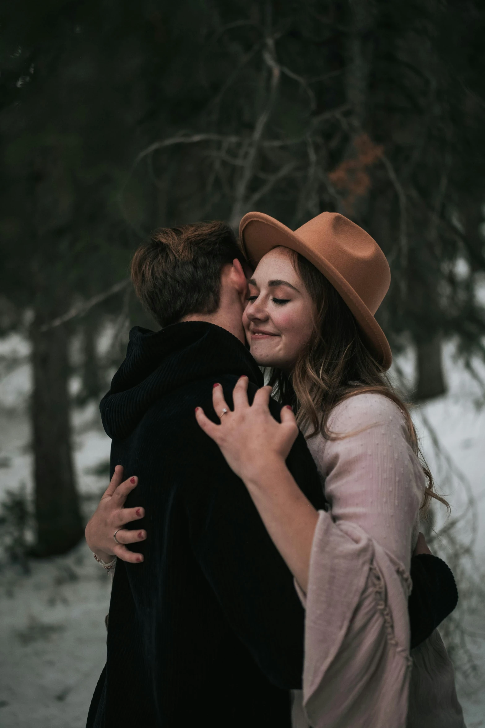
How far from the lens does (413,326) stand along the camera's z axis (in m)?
4.10

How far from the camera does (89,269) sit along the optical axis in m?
3.72

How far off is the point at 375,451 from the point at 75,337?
17.0ft

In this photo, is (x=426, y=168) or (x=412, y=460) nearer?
(x=412, y=460)

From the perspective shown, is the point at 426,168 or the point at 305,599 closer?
the point at 305,599

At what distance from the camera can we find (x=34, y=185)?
471 centimetres

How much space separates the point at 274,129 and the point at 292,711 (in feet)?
8.82

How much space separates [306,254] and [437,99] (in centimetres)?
191

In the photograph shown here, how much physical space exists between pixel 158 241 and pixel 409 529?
0.98 m

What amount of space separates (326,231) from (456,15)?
173cm

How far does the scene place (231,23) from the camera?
9.35ft

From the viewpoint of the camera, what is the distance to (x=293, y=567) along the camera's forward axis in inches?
47.1

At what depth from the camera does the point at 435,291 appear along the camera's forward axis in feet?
13.0

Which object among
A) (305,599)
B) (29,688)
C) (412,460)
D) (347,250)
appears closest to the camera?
(305,599)

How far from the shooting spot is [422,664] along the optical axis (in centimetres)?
156

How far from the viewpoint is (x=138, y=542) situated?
149 cm

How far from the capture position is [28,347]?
591 centimetres

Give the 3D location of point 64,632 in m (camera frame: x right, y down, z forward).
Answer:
(-1.28, 1.93, 4.57)

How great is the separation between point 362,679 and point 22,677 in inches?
140

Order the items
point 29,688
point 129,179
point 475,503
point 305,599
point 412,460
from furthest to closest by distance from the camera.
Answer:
1. point 475,503
2. point 29,688
3. point 129,179
4. point 412,460
5. point 305,599

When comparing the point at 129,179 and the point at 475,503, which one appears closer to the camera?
the point at 129,179

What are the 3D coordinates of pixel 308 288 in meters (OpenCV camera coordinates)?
(0.18, -0.21, 1.75)

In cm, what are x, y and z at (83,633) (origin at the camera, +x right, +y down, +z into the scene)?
(-114, 193, 455)
